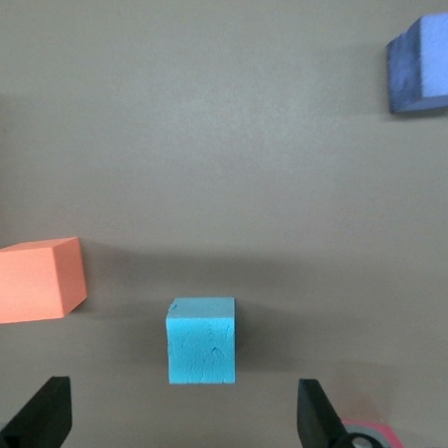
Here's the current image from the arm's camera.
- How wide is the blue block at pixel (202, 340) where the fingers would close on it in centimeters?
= 5.8
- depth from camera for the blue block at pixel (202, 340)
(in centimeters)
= 32.5
